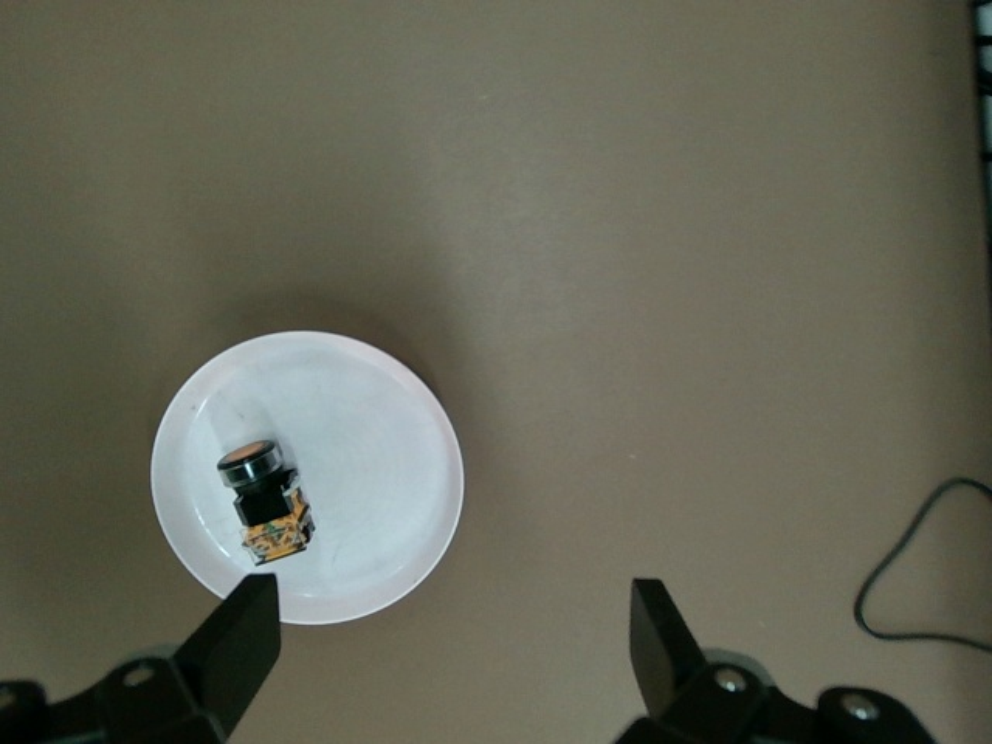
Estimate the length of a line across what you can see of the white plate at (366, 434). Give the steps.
Actual size ≈ 18.5 cm
Edges: (163, 420), (454, 532)
Apparent size = sqrt((454 - 163)^2 + (532 - 420)^2) = 312 px
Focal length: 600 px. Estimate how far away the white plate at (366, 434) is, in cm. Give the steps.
Distance = focal length * actual size / apparent size = 600 * 18.5 / 312 = 35.6 cm
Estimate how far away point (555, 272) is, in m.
0.36
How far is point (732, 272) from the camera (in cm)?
37.4
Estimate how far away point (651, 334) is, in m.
0.38
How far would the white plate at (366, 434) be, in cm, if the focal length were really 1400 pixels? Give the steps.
Distance = focal length * actual size / apparent size = 1400 * 18.5 / 312 = 83.0 cm
